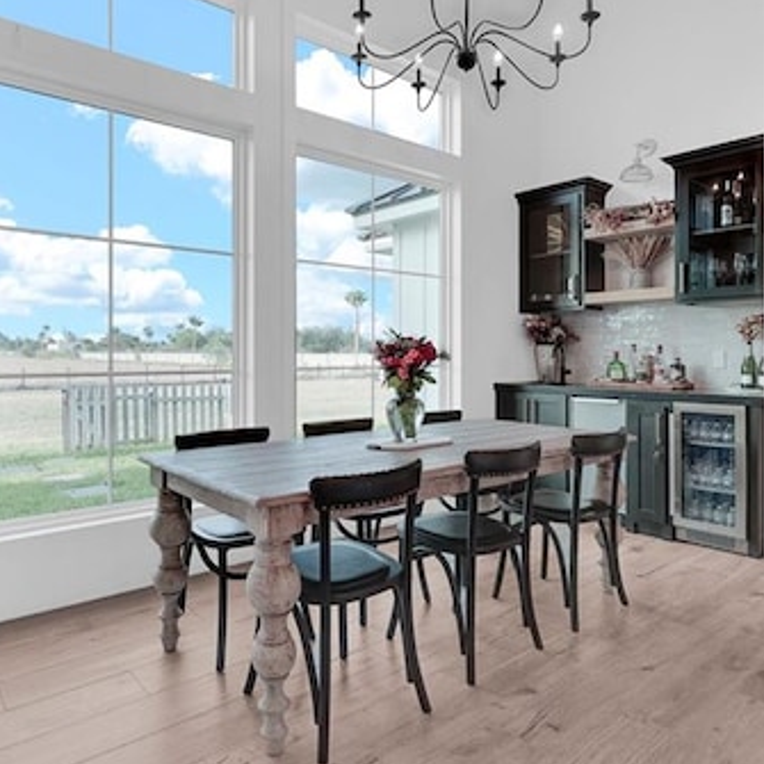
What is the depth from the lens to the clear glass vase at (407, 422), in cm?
287.1
